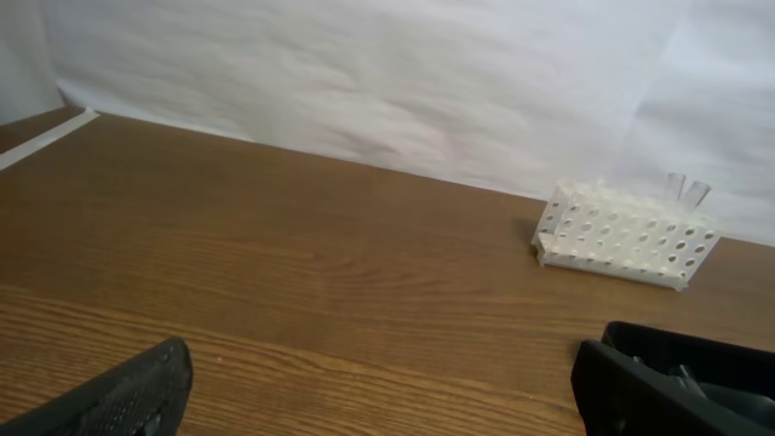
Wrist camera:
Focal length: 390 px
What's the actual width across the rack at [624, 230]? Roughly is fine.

About 96mm.

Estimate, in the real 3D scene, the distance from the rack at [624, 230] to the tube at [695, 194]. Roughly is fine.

About 252mm.

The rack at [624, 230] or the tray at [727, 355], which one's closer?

The tray.

